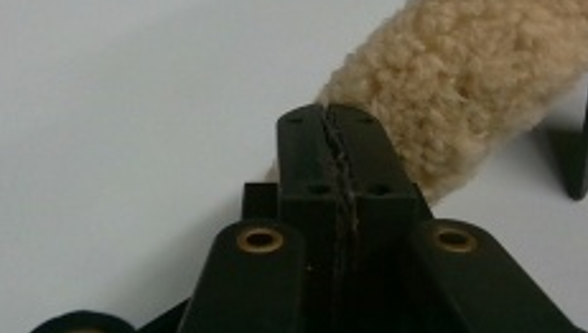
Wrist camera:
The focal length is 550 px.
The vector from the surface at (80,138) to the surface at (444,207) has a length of 0.140 m.
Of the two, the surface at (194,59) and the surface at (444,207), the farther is the surface at (194,59).
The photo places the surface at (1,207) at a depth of 0.186 m.
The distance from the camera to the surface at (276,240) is 0.076 m.
